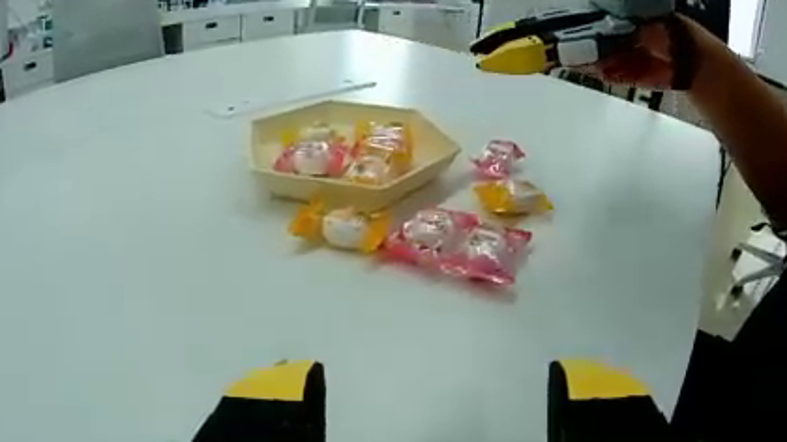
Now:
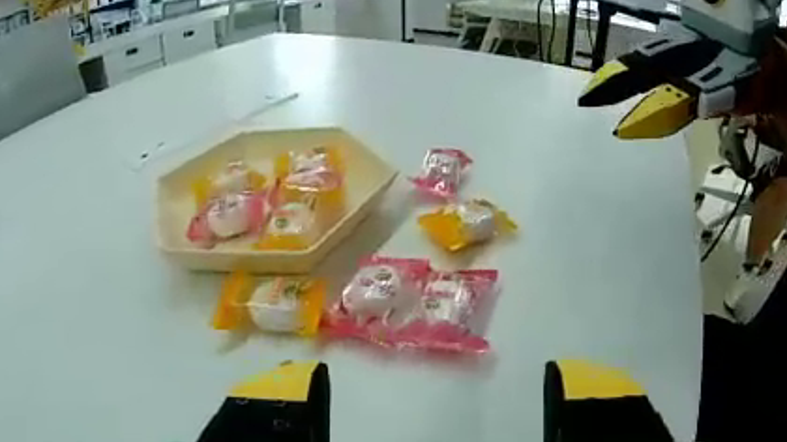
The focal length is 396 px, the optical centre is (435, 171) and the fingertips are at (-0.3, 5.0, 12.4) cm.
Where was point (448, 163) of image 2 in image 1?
[504, 152]
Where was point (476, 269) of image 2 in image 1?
[515, 229]
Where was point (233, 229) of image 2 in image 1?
[315, 170]
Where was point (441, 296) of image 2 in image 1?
[483, 238]
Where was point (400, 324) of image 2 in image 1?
[447, 255]
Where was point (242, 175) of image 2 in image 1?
[326, 131]
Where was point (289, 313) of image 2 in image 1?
[358, 230]
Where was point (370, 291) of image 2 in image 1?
[426, 227]
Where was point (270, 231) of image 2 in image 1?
[348, 174]
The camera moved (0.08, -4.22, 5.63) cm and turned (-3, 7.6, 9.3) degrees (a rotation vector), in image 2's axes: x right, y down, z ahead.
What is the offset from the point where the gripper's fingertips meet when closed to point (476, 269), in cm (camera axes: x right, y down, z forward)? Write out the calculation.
Match in image 1: (515, 229)
Lens distortion: small
With the camera's turn undone = (515, 229) rotated by (3, -7.6, -9.3) degrees = (468, 198)
Shift in y = 198 − 269 = -71 px
Pixels from centre = 198 − 171 = 27 px
Depth = (focal length × move down − pixels from centre × move ahead) ÷ shift = (396 × (-4.22) − 27 × 5.63) ÷ (-71) = (-1671.12 − 152.01) ÷ (-71) = -1823.13 ÷ (-71) = 25.7 cm
Right of the camera ≈ 2.7 cm
Down from the camera ≈ 6.5 cm
Offset = (right, down, depth) − fingertips = (2.7, 6.5, 25.7) − (-0.3, 5.0, 12.4) = (3.0, 1.5, 13.3) cm
If I closed now, would that point be between the fingertips? no
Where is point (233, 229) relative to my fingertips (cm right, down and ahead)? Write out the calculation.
Match in image 1: (315, 170)
Lens distortion: too large to triangulate
Estimated depth ≈ 26.5 cm
Right of the camera ≈ -15.1 cm
Down from the camera ≈ 4.3 cm
Offset = (right, down, depth) − fingertips = (-15.1, 4.3, 26.5) − (-0.3, 5.0, 12.4) = (-14.8, -0.7, 14.1) cm
If I closed now, would that point be between the fingertips? no
